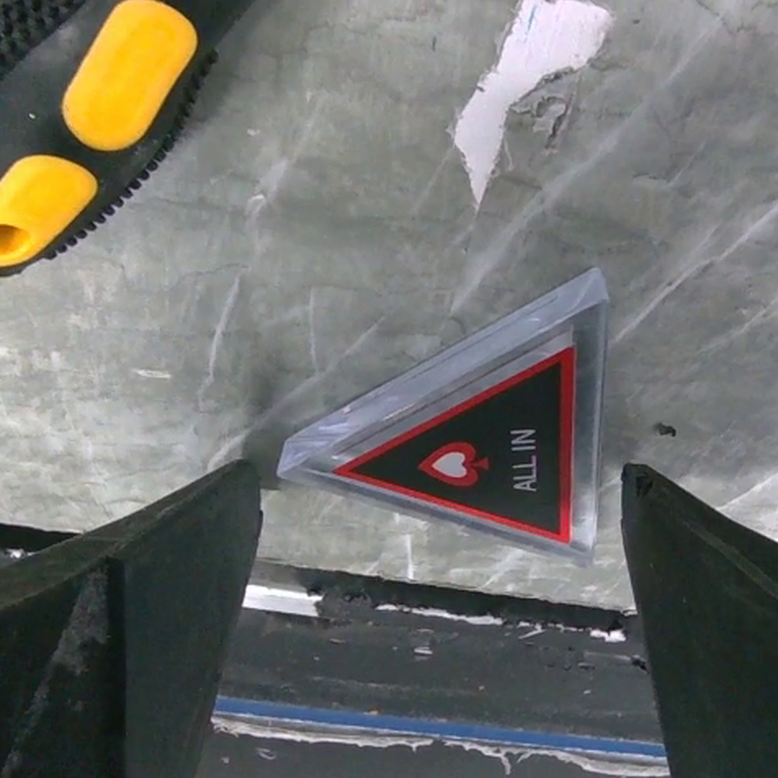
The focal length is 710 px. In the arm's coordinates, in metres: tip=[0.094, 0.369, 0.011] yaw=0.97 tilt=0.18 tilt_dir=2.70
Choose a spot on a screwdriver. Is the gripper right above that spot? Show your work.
Screwdriver: pixel (59, 76)
Spot straight below the gripper: (436, 471)
Offset right in the image ≈ -0.036 m
Offset up in the image ≈ 0.087 m
Image right, in the arm's axes = (cos(yaw), sin(yaw)) = (cos(0.97), sin(0.97)) = (0.565, 0.825)
Image up, in the arm's axes = (-sin(yaw), cos(yaw)) = (-0.825, 0.565)
Move = offset right * image right + offset up * image up = -0.036 * (0.565, 0.825) + 0.087 * (-0.825, 0.565) = (-0.092, 0.019) m
New position = tip + move = (0.094, 0.369) + (-0.092, 0.019) = (0.002, 0.388) m
Distance to move = sqrt((-0.092)^2 + 0.019^2) = 0.094 m
Lined up (within 0.02 m)? 0.094 >= 0.02, so no
